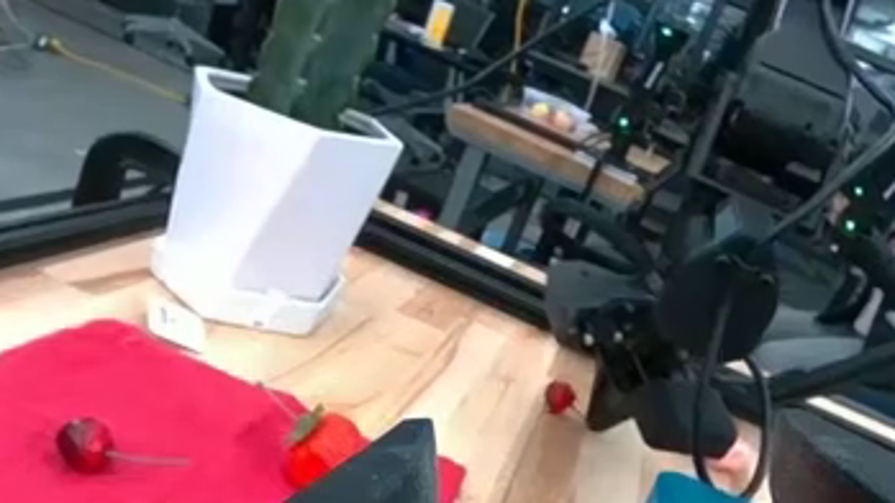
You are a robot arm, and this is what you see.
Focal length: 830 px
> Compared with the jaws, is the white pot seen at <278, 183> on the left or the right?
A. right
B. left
B. left
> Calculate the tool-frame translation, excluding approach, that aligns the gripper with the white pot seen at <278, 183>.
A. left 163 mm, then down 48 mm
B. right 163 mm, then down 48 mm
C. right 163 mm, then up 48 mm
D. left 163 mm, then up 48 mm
A. left 163 mm, then down 48 mm
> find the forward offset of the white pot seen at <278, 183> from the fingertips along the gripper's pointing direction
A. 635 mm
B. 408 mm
B. 408 mm
